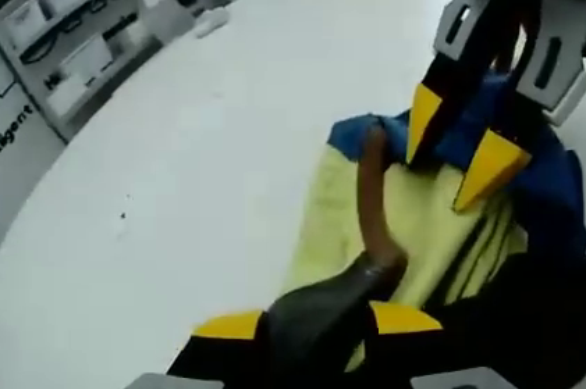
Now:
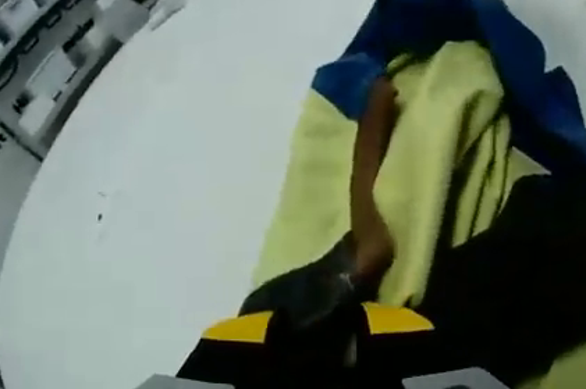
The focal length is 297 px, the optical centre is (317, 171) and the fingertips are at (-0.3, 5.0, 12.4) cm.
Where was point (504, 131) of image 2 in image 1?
[507, 209]
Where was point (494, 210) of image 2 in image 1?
[485, 278]
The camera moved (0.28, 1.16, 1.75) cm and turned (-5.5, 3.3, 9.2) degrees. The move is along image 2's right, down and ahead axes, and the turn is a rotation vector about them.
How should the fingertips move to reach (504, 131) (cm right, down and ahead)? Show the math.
Same point in image 1: (507, 209)
Lens distortion: too large to triangulate
Depth ≈ 14.3 cm
Right of the camera ≈ 10.6 cm
Down from the camera ≈ -2.3 cm
From the fingertips = (right, down, depth) − fingertips = (10.6, -2.3, 14.3) − (-0.3, 5.0, 12.4) = (10.9, -7.3, 1.9) cm
Would the fingertips close on that exact spot? no
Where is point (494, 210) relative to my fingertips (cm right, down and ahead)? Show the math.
Same point in image 1: (485, 278)
Lens distortion: too large to triangulate
Depth ≈ 13.2 cm
Right of the camera ≈ 9.1 cm
Down from the camera ≈ 2.0 cm
From the fingertips = (right, down, depth) − fingertips = (9.1, 2.0, 13.2) − (-0.3, 5.0, 12.4) = (9.4, -3.0, 0.8) cm
Would the fingertips close on that exact spot? no
